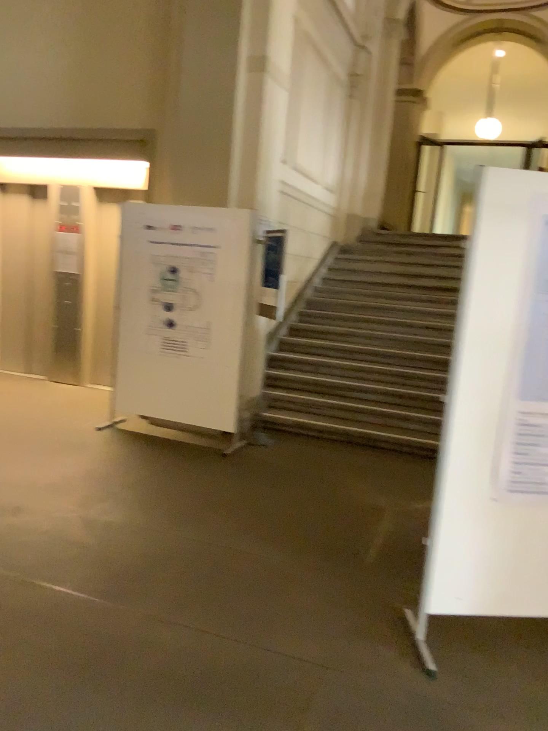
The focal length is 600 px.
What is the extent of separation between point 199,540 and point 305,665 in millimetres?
1110

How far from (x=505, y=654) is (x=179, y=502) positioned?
2013 mm

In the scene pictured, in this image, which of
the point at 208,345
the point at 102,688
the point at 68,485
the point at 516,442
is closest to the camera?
the point at 102,688

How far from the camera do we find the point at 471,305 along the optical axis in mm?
2344

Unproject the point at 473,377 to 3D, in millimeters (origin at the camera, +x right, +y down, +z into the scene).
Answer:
(783, 54, 2383)

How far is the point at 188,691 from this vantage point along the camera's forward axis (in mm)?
2137

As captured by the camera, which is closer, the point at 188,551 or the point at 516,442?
the point at 516,442

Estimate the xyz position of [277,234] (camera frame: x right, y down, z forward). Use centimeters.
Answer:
(1, -105, 493)

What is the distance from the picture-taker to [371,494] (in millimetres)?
4215

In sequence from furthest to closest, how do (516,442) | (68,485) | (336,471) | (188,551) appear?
(336,471), (68,485), (188,551), (516,442)

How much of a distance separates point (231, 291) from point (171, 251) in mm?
637

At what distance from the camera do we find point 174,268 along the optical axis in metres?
4.98

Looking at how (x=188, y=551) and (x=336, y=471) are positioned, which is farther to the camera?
(x=336, y=471)

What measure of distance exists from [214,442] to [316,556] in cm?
191

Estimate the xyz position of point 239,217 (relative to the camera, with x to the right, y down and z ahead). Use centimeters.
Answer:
(-28, -114, 472)

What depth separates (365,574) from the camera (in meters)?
3.08

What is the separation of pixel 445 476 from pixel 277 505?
1.64 meters

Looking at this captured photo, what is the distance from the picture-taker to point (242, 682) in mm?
2205

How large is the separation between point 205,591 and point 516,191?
2155 millimetres

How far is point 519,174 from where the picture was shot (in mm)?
2277

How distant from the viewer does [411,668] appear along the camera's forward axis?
236 centimetres

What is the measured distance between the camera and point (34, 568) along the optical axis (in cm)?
285
